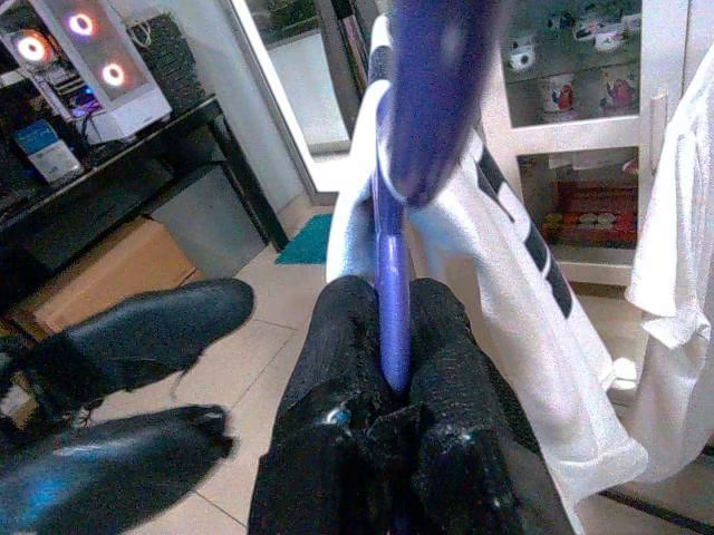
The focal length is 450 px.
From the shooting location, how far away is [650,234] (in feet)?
1.187

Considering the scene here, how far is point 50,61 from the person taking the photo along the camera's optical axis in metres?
1.259

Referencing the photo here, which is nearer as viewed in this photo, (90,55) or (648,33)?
(648,33)

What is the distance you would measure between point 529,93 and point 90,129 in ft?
3.983

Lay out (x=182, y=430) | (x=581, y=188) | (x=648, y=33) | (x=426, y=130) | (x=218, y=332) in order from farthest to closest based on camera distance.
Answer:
(x=581, y=188), (x=648, y=33), (x=218, y=332), (x=182, y=430), (x=426, y=130)

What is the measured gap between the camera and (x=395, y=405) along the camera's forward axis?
6.7 centimetres

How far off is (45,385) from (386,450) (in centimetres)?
12.5

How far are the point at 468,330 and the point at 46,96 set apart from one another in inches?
61.15

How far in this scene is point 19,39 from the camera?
1274mm

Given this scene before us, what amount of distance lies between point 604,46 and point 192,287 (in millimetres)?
899

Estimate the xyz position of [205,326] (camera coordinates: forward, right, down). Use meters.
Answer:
(0.145, -0.052, 0.023)

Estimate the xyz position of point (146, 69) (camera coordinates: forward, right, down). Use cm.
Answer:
(128.8, -63.1, -54.2)

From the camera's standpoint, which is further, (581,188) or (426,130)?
(581,188)

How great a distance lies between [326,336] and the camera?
72 millimetres

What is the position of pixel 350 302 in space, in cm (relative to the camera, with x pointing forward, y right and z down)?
(8.0, -0.2, 0.8)

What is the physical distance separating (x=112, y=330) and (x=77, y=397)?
0.026 metres

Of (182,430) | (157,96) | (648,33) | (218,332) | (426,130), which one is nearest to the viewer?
(426,130)

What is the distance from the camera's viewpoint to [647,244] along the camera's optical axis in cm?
36.6

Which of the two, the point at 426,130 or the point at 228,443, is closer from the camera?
the point at 426,130

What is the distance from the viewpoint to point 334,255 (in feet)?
0.376

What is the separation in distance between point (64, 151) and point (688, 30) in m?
1.439

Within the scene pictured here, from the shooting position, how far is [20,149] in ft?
3.935

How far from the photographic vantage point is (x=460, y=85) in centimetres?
6.1
